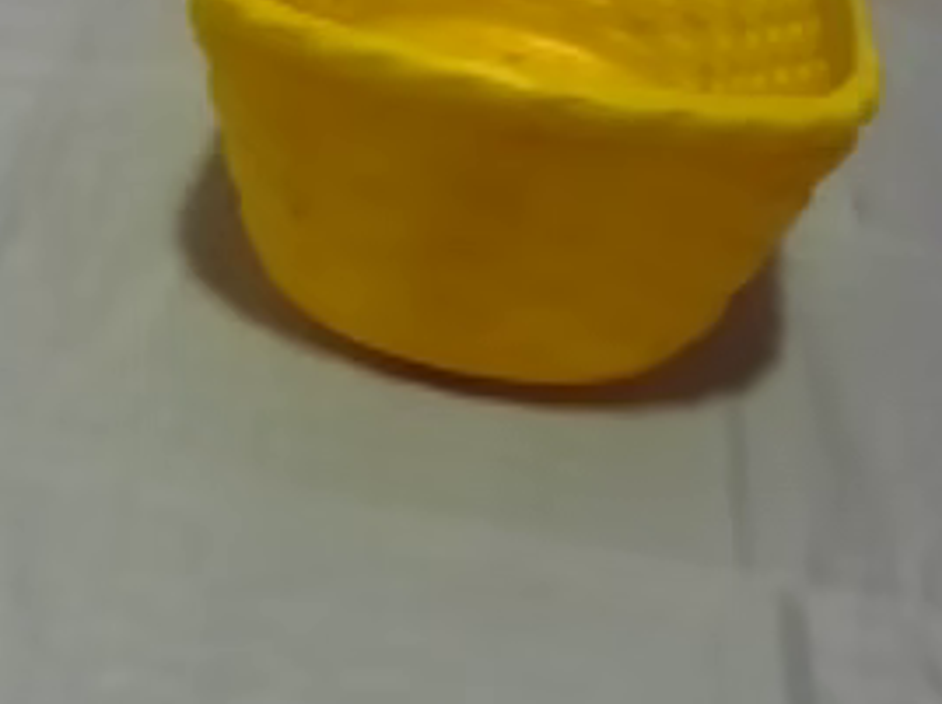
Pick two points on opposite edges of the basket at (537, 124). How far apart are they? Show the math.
Physical span ≈ 15.9 cm
Edge pixels: (218, 129), (863, 129)
Apparent span = 863 - 218 = 645 px
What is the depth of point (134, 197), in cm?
39.1
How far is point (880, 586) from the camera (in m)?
0.362
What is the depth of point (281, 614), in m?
0.311
